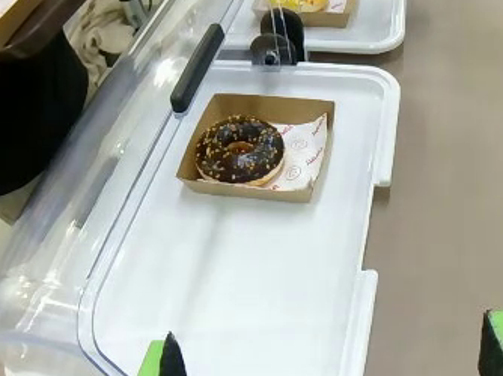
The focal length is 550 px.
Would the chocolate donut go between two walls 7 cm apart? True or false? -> false
